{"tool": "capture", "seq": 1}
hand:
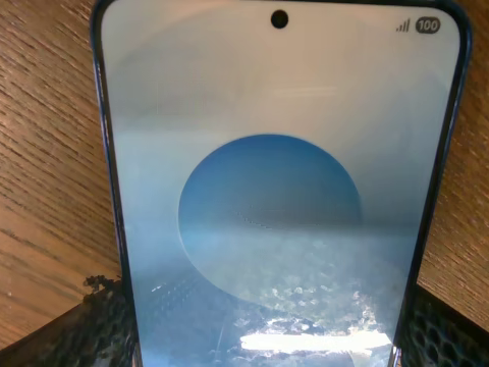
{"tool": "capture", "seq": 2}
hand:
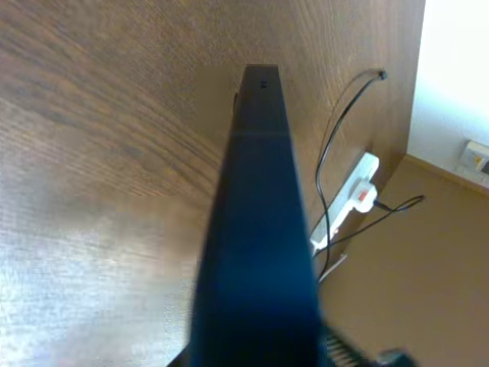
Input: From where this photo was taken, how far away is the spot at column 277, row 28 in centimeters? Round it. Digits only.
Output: 27
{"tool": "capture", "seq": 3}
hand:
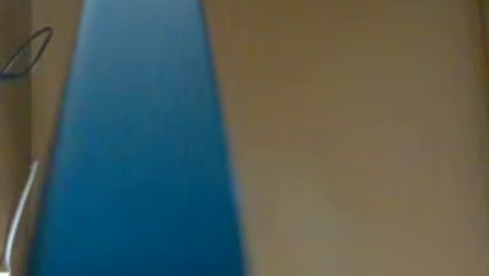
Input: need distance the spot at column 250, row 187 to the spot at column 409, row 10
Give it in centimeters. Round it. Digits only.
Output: 41
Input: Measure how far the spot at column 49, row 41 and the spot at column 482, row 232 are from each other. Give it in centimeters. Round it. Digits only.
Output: 79
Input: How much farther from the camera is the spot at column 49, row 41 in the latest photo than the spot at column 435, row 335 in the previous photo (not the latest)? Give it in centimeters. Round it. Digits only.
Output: 24
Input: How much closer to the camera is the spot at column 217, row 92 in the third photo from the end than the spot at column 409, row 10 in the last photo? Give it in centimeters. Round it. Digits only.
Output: 100
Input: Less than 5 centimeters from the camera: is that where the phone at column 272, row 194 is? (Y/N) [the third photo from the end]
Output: N.
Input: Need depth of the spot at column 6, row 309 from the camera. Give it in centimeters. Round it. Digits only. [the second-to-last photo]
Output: 20
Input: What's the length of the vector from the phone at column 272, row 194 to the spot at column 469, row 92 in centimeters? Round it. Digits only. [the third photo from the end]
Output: 5
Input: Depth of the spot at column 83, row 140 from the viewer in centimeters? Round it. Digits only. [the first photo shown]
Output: 9
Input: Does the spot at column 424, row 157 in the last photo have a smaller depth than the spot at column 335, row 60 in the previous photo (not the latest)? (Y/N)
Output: N.
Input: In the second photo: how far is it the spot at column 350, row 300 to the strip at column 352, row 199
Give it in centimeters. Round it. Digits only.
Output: 45
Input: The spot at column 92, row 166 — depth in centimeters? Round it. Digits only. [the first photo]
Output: 9
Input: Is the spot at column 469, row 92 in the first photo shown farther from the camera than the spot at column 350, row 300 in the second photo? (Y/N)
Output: N.
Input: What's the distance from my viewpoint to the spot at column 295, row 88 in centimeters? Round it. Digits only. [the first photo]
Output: 7
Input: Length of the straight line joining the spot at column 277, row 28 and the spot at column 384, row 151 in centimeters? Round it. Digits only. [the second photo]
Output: 58
